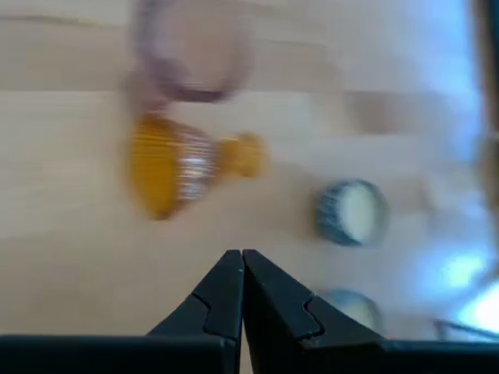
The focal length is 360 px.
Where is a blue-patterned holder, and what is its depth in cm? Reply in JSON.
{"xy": [329, 222], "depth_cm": 31.6}
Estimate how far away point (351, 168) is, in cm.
36.6
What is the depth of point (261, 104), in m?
0.32
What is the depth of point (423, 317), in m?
0.40
